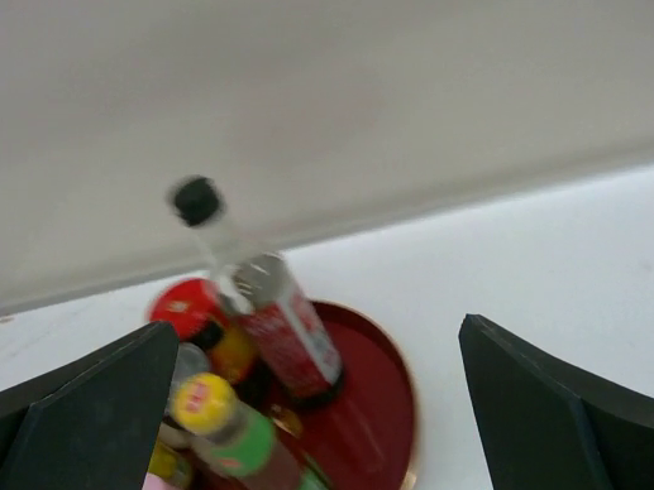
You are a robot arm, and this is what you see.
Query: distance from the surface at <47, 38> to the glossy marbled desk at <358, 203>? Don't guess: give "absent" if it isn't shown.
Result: absent
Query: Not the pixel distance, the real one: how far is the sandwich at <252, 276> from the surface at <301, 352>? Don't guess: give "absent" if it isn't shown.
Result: absent
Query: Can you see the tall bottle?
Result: yes
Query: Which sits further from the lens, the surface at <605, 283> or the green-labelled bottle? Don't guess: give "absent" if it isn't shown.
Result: the surface at <605, 283>
